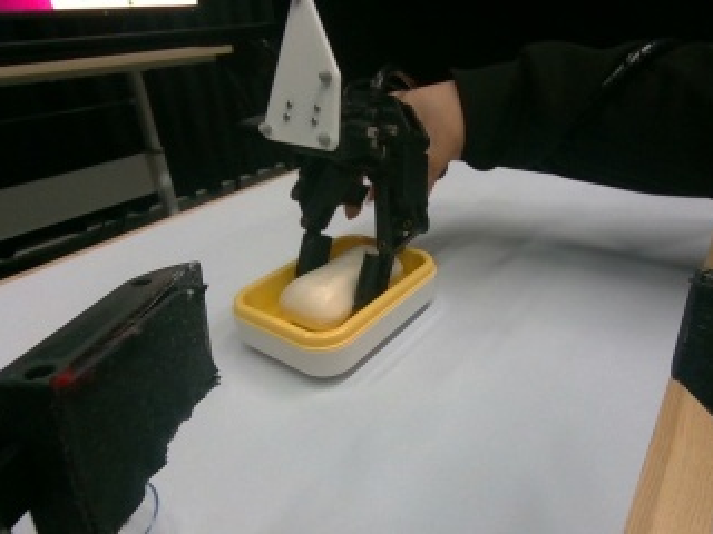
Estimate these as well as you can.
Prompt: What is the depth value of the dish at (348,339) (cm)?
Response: 28.7cm

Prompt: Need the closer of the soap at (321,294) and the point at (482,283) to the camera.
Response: the soap at (321,294)

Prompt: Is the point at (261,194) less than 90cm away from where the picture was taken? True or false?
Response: true

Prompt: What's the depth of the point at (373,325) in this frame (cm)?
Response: 30.1cm

